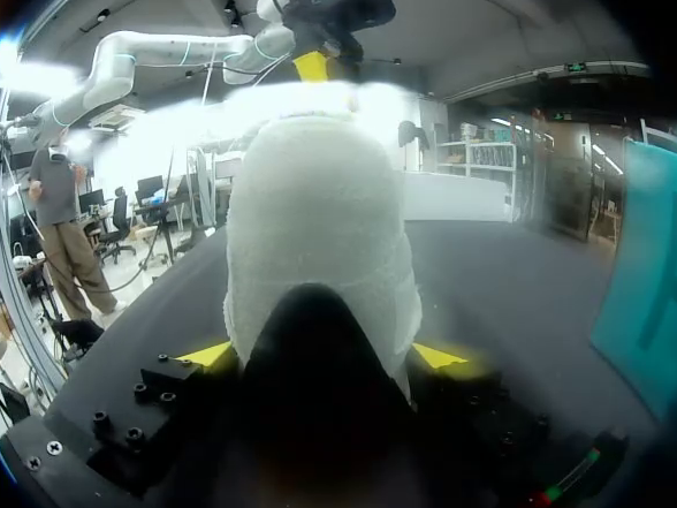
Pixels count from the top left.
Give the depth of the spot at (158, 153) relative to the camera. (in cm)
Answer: Roughly 350.2cm.
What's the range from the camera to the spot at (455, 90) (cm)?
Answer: Roughly 367.8cm.
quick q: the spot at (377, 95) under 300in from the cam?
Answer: yep
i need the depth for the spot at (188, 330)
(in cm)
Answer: Looks like 15.2cm.
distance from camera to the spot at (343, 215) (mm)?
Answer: I'd estimate 70mm.
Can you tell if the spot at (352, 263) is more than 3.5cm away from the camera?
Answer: yep
